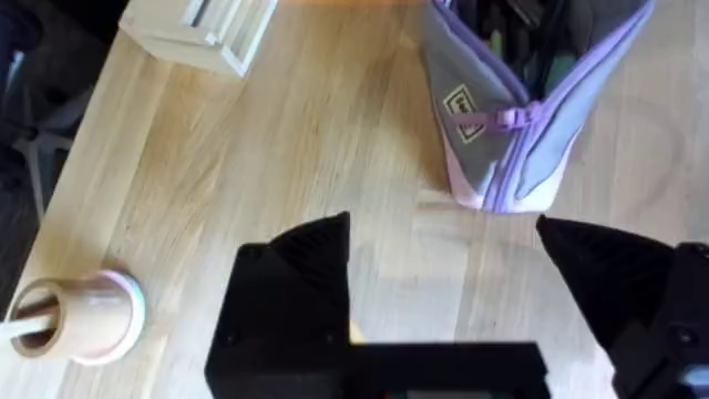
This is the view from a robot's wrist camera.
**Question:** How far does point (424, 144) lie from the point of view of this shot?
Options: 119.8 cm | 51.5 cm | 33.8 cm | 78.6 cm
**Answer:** 33.8 cm

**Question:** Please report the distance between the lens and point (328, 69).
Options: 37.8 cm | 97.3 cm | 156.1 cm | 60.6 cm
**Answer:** 37.8 cm

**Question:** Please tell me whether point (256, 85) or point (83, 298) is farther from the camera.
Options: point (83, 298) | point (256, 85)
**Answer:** point (256, 85)

